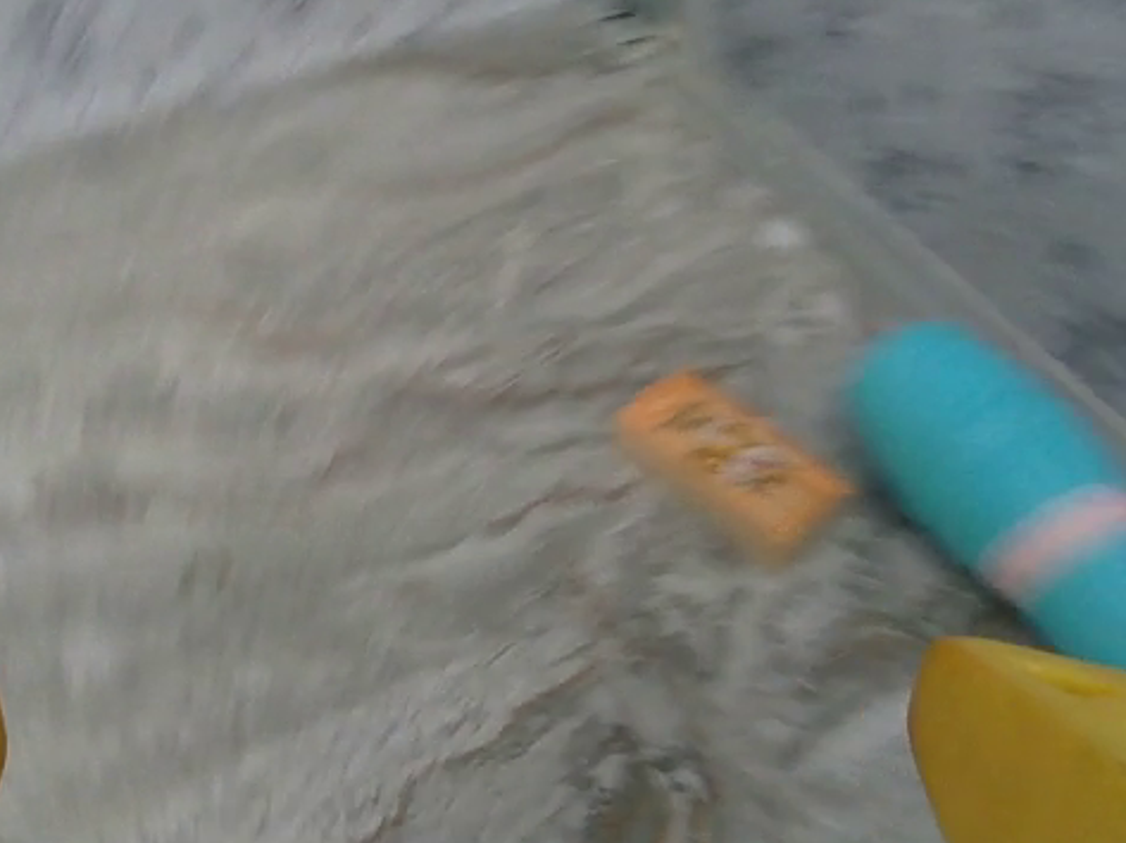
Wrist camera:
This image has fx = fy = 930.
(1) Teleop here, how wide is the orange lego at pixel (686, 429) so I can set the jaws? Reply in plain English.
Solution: The orange lego at pixel (686, 429): about 2.9 cm.
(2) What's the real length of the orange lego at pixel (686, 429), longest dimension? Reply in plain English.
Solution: I make the orange lego at pixel (686, 429) about 6.2 cm.
